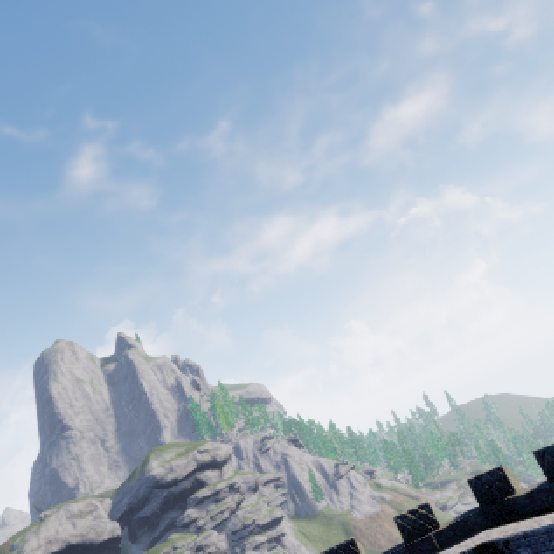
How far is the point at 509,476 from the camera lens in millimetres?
19154

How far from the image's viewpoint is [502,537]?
14557 millimetres

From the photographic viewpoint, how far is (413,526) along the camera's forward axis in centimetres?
1938

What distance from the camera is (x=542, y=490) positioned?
1772 cm

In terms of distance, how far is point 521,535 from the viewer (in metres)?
14.1

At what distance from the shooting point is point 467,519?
62.3ft
